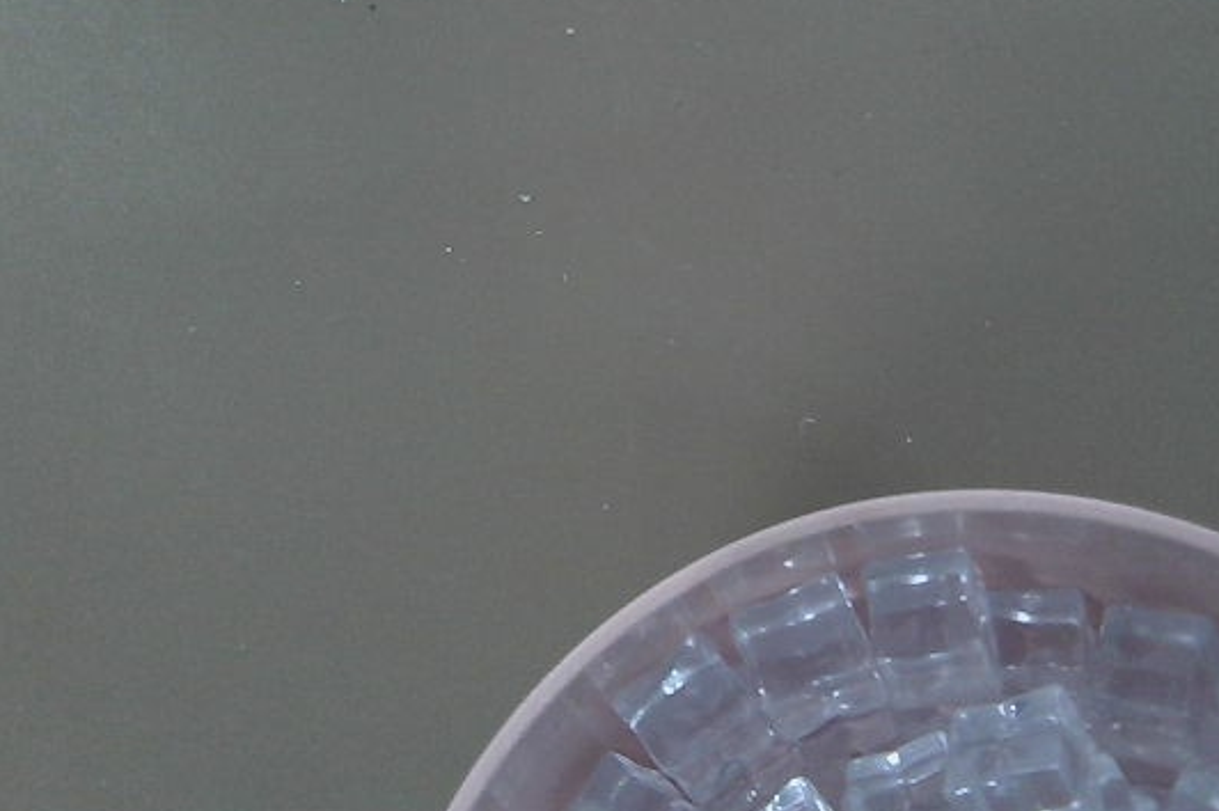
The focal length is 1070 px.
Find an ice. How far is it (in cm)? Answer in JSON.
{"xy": [929, 596], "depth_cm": 20.3}
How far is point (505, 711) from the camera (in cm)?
26.6
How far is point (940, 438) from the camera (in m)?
0.266
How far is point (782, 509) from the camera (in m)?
0.268
